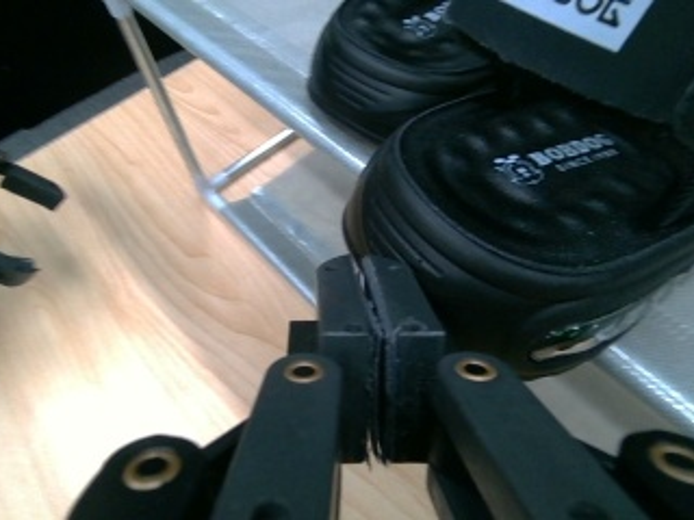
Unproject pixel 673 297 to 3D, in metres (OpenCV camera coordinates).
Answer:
(0.087, 0.010, 0.131)

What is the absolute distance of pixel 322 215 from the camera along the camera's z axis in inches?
15.07

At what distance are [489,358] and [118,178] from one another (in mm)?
425

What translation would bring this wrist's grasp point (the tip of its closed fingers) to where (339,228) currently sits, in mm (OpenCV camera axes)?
(-9, -31, 263)

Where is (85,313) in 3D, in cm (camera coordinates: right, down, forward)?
(-20.1, 4.1, 35.0)

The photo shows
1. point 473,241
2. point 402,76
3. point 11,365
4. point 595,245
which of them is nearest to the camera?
point 473,241

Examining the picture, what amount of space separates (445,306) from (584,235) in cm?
4.1

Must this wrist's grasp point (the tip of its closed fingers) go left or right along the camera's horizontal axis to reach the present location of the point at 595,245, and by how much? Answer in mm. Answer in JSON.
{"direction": "right", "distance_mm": 54}

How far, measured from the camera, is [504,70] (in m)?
0.145

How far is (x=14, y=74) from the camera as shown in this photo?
1.256 meters

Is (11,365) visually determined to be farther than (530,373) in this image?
Yes

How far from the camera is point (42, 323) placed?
34.7 centimetres

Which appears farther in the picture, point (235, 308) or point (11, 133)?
point (11, 133)

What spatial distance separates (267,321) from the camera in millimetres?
338

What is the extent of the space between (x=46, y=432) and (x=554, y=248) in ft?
1.123

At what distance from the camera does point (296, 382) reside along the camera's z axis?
0.066m

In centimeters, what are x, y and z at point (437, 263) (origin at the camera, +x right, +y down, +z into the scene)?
(1.8, 0.1, 9.4)

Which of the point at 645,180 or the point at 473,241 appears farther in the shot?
the point at 645,180

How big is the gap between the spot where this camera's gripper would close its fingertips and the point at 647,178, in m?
0.077

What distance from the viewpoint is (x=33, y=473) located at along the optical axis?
0.292 m

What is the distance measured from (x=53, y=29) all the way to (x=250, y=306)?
4.360 feet

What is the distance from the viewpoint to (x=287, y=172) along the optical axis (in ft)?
1.342

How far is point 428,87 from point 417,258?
70 mm

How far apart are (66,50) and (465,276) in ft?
5.180

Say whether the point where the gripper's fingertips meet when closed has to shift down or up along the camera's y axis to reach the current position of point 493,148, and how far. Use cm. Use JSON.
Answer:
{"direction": "up", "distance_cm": 3.1}

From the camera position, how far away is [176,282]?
1.179 ft

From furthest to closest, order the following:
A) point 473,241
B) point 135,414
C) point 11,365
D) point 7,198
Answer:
point 7,198
point 11,365
point 135,414
point 473,241
